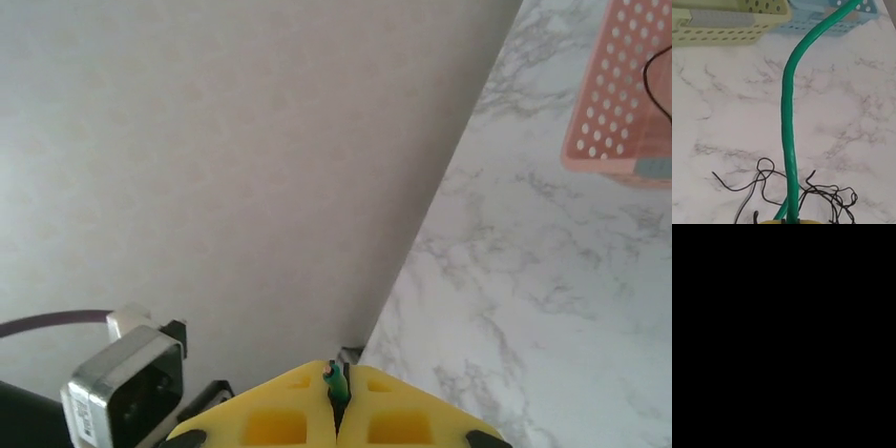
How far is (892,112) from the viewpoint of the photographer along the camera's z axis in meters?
0.65

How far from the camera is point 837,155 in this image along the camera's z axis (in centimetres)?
51.2

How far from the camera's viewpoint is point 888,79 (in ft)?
2.25

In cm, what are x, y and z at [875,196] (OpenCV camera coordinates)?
(14.5, 13.4, 52.8)

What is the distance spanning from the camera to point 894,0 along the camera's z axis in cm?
85.5

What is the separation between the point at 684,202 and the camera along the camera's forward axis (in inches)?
13.68

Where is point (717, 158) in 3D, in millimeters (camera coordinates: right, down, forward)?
(-76, 54, 391)

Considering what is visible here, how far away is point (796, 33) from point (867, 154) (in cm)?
22.9

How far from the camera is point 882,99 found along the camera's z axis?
2.113ft

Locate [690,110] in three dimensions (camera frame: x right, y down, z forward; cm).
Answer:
(-10.8, -0.2, 39.4)

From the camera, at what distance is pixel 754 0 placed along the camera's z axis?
47.8cm

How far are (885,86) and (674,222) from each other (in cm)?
48.2

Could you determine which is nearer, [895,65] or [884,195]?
[884,195]

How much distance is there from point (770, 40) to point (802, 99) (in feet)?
0.33

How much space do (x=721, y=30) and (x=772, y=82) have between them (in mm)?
115

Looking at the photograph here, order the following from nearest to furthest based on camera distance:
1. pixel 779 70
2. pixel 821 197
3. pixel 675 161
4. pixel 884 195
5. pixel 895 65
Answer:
1. pixel 675 161
2. pixel 821 197
3. pixel 779 70
4. pixel 884 195
5. pixel 895 65

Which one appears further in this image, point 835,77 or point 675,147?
point 835,77

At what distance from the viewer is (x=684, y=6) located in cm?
44.3

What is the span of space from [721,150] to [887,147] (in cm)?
32.6

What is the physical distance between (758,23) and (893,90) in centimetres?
38.1

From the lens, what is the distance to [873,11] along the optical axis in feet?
1.91

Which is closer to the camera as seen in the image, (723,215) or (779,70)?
(723,215)

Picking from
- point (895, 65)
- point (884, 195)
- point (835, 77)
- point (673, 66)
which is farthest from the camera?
point (895, 65)
